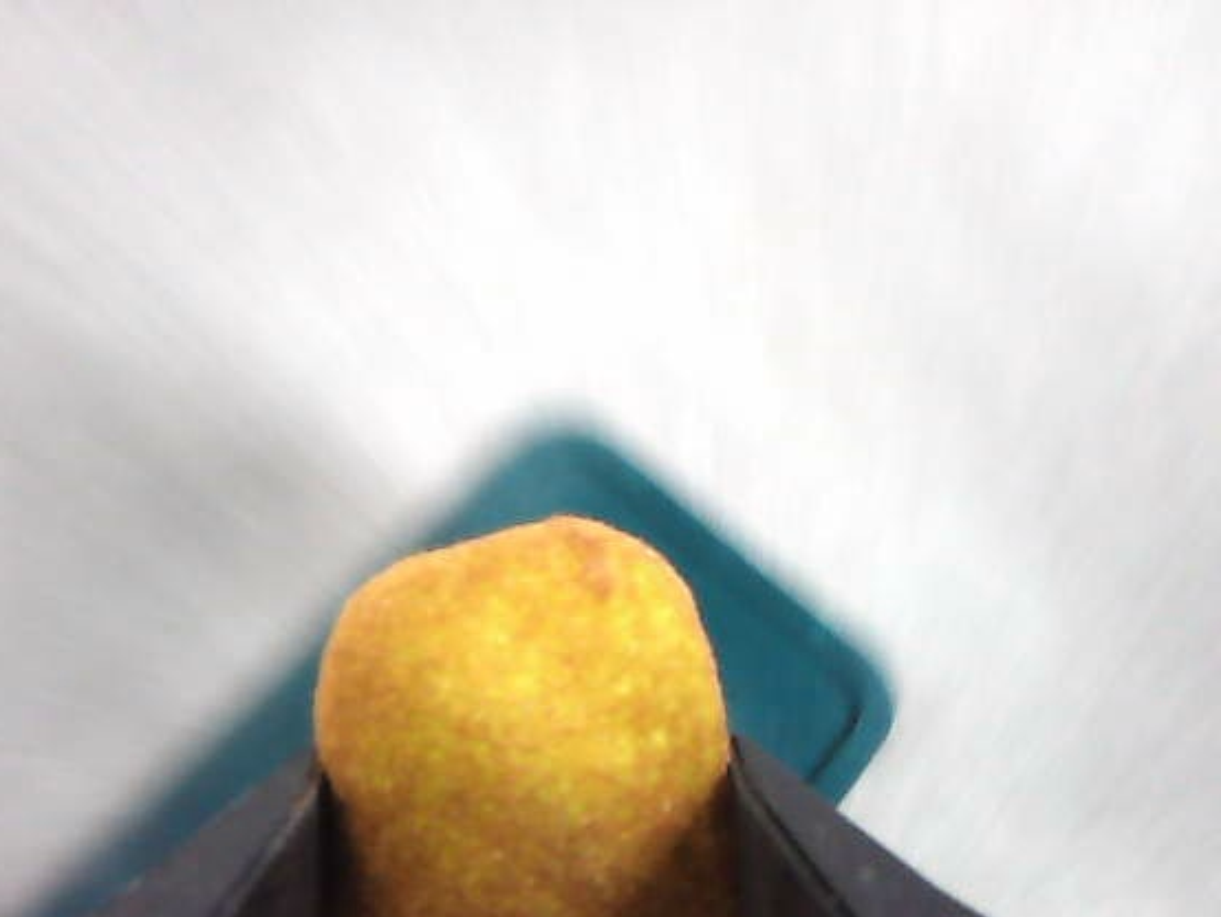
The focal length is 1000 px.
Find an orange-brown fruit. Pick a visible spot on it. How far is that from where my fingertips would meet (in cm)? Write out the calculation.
Where the fingertips would meet: pixel (540, 770), depth ≈ 12.3 cm
Orange-brown fruit: pixel (523, 717), depth ≈ 10.0 cm
Forward = object depth - fingertip depth = 10.0 - 12.3 = -2.3 cm
Right of the fingertips ≈ -0.2 cm
Down from the fingertips ≈ -1.1 cm
Total distance = √(forward² + right² + down²) = √((-2.3)² + (-0.2)² + (-1.1)²) = 2.6 cm
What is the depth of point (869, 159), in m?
0.445
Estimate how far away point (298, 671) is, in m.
0.337
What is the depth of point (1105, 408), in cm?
40.5
